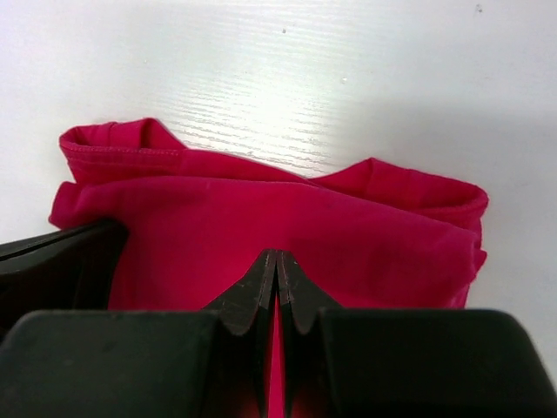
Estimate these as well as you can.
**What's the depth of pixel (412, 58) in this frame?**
~18.1 centimetres

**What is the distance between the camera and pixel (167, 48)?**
~20.5 centimetres

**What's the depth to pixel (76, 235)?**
~17.9 centimetres

